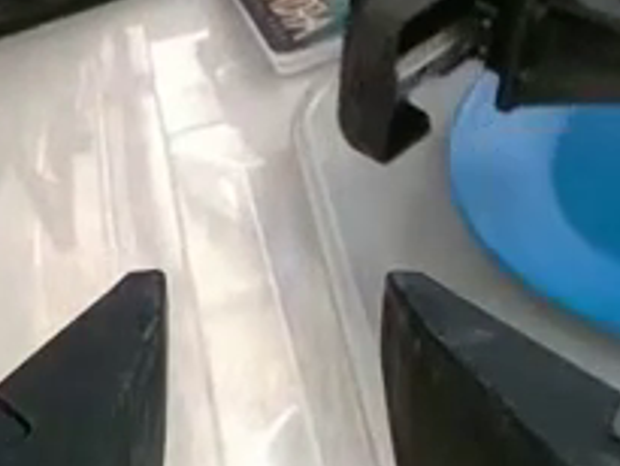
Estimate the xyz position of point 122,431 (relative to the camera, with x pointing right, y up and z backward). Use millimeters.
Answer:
(-14, -15, -74)

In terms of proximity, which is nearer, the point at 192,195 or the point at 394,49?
the point at 394,49

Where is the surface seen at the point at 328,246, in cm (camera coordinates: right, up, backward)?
(0.6, -0.5, -41.7)

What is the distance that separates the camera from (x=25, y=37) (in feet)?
2.224

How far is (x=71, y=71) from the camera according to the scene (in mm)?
617

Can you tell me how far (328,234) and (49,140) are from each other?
212 mm

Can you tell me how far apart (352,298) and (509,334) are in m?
0.303

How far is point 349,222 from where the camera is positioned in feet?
1.413

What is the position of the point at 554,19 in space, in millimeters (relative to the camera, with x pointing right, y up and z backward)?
(75, 67, -312)

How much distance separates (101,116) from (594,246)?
30.0 centimetres

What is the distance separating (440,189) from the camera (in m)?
0.434

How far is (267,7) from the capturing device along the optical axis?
59.8 centimetres

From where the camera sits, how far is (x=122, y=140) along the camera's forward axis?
1.752ft

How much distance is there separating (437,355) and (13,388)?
3.6 centimetres

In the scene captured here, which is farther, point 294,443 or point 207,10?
point 207,10

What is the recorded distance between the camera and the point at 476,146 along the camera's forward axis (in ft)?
1.404

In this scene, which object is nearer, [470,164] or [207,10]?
[470,164]

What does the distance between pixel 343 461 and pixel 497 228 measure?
0.357 ft

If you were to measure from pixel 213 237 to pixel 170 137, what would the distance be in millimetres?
96

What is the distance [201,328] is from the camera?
1.328ft

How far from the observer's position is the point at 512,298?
14.67 inches
